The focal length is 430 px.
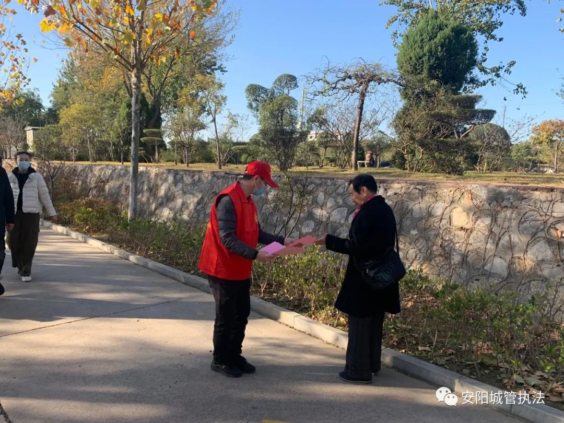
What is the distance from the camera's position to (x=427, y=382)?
12.0ft

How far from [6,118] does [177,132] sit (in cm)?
2693

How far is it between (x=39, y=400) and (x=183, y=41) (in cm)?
1081

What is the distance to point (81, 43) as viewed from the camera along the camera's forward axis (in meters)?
8.73

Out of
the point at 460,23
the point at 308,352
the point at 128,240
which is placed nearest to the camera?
the point at 308,352

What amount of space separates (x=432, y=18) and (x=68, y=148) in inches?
801

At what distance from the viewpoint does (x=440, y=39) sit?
17656 millimetres

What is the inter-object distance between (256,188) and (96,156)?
93.3 ft

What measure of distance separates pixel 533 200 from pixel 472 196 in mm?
768

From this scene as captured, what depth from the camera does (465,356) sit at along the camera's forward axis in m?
3.75

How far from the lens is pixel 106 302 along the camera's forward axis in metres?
5.45

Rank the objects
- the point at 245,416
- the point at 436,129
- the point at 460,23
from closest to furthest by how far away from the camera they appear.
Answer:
the point at 245,416 < the point at 436,129 < the point at 460,23

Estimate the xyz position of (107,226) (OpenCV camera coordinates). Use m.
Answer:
(-4.08, 0.35, 9.97)

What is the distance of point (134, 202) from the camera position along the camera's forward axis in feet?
32.2

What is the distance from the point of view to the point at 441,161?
11.7 meters

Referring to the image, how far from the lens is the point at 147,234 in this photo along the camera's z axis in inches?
325

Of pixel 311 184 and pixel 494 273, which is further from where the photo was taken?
pixel 311 184

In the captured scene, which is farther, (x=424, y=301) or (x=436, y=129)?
(x=436, y=129)

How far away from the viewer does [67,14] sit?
309 inches

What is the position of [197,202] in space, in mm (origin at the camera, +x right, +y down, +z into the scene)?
(-2037, -208, 10273)

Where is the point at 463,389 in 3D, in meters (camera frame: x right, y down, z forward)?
(1.47, 1.44, 3.43)

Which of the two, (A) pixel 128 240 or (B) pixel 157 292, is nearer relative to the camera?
(B) pixel 157 292

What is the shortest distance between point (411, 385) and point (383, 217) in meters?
1.49
